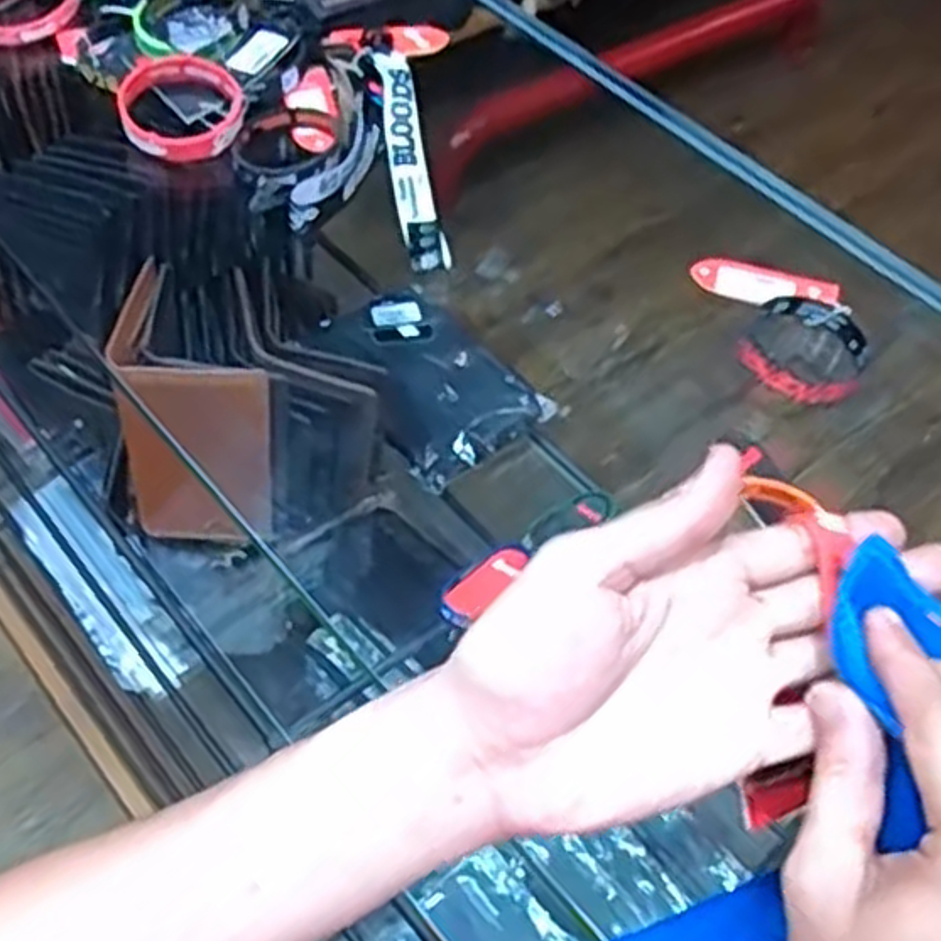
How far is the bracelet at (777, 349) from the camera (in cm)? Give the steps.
Edges: (739, 259), (826, 404)
True span ≈ 8.8 cm
Span in pixels = √((826 − 739)² + (404 − 259)²) = 169 px
Focal length ≈ 1060 px
Distance = focal length × true span / span in pixels = 1060 × 8.8 / 169 = 55.2 cm
